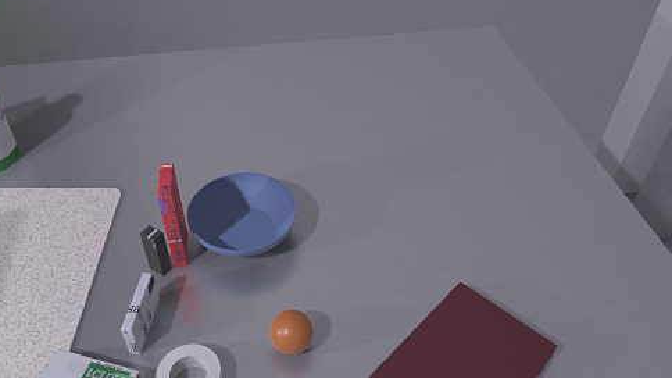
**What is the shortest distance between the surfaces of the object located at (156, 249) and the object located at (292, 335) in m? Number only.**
0.135

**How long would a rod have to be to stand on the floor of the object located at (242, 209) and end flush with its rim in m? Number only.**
0.031

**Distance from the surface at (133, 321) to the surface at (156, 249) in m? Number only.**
0.081

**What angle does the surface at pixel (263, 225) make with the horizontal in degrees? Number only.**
0

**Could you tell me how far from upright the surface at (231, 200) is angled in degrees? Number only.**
52

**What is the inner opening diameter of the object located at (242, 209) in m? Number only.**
0.113

